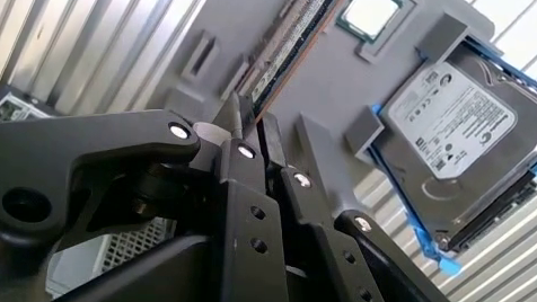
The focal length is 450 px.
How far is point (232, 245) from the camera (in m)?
0.078
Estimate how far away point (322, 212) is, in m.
0.113
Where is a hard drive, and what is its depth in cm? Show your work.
Position in the image: (469, 132)
Edge pixels: (402, 197), (531, 84)
Size in the image = √((531 − 402)² + (197 − 84)²) = 171 px
Real size ≈ 10.5 cm
Depth = focal length × real size ÷ size in the image = 450 × 10.5 ÷ 171 = 27.6 cm
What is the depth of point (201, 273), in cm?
7.9
